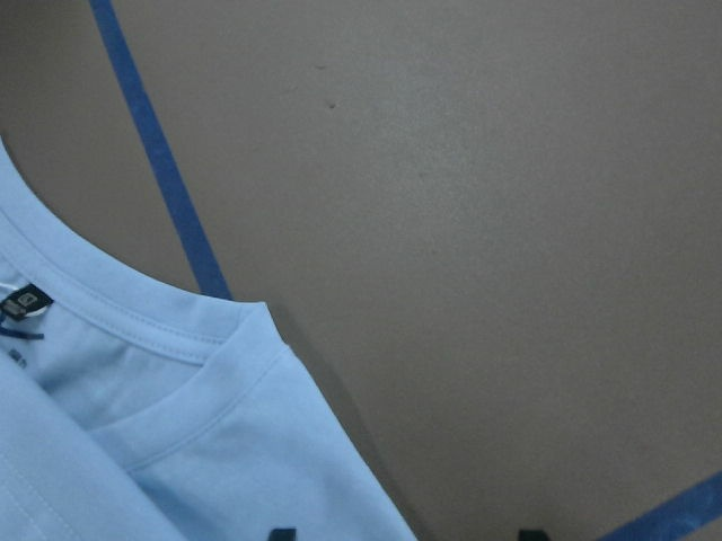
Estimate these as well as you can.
What distance is the point at [223, 291] from the camera at in cm?
19.9cm
What distance is the point at [60, 340] from the camera at in cm?
19.8cm
What distance is the point at [668, 20] from the camera at in cm?
21.3cm
What distance is the point at [203, 60] from the camera at in cm?
23.9cm
